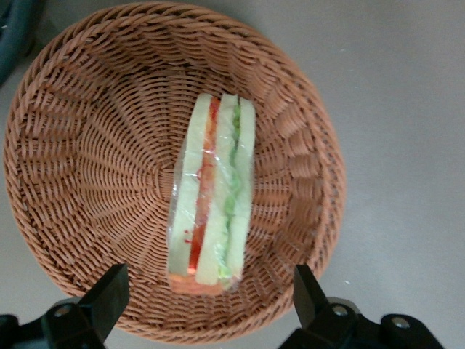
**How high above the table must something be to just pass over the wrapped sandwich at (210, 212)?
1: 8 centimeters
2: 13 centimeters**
2

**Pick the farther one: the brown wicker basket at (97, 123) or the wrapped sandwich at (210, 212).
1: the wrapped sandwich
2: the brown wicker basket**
2

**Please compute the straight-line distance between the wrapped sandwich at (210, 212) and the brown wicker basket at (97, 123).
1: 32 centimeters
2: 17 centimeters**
2

